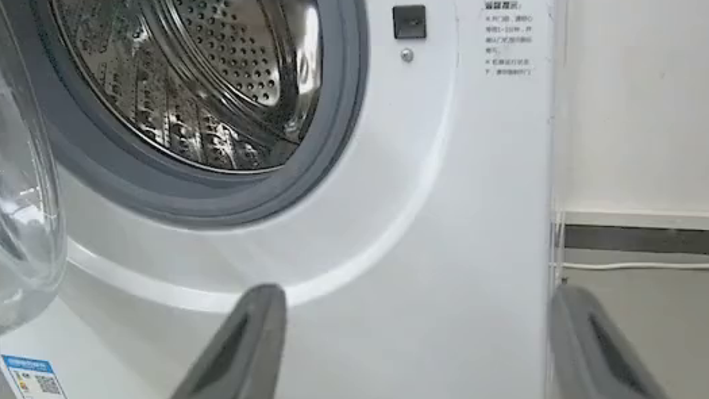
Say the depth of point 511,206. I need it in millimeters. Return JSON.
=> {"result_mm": 469}
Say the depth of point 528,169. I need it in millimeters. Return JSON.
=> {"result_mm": 452}
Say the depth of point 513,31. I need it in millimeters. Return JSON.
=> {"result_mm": 417}
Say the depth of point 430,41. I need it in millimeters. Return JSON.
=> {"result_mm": 456}
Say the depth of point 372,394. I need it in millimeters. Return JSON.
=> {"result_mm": 599}
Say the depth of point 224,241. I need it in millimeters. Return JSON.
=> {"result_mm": 593}
